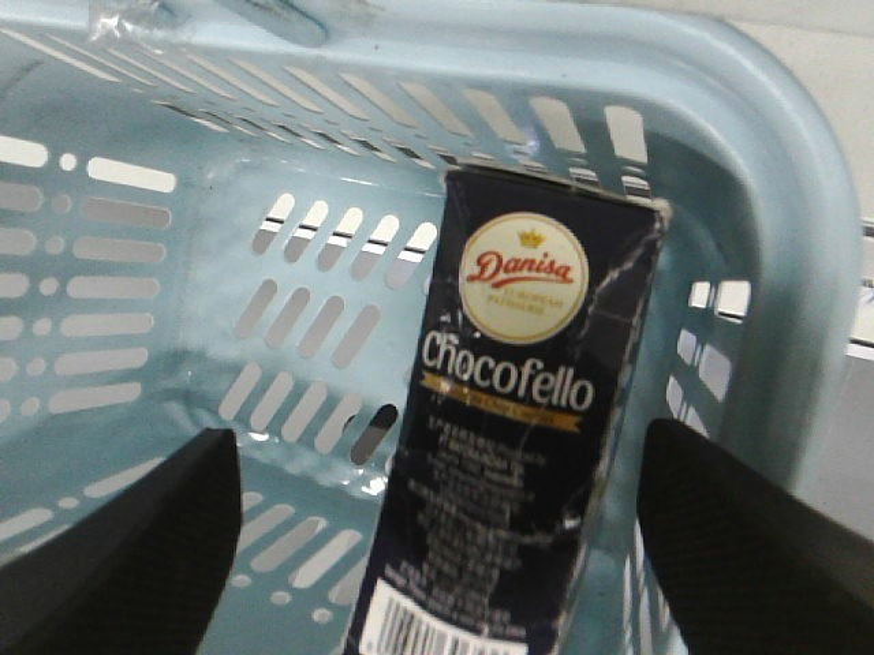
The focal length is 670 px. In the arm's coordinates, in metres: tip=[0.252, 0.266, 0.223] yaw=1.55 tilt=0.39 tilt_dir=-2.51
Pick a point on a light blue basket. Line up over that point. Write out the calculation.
Light blue basket: at (178, 300)
Going straight down, the gripper lands at: (436, 472)
Gap right in the image ≈ -0.170 m
Gap up in the image ≈ 0.016 m
Image right, in the arm's axes = (cos(yaw), sin(yaw)) = (cos(1.55), sin(1.55)) = (0.021, 1.000)
Image up, in the arm's axes = (-sin(yaw), cos(yaw)) = (-1.000, 0.021)
Move = gap right × image right + gap up × image up = -0.170 × (0.021, 1.000) + 0.016 × (-1.000, 0.021) = (-0.020, -0.170) m
Target = tip + move = (0.252, 0.266) + (-0.020, -0.170) = (0.232, 0.096) m
Distance to move = √((-0.020)² + (-0.170)²) = 0.171 m
Lined up before moving (within 0.02 m)? 0.171 ≥ 0.02, so no
